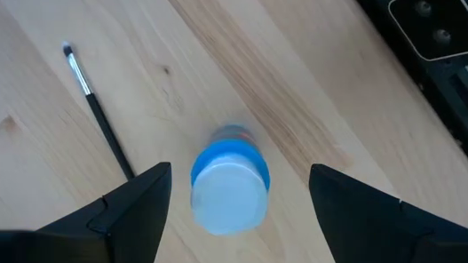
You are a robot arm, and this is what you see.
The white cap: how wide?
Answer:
Around 26 millimeters.
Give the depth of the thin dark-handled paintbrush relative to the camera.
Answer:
Around 197 millimeters.
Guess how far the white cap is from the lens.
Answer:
Around 98 millimeters.
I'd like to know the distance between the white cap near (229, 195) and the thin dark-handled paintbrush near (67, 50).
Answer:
Around 163 millimeters.
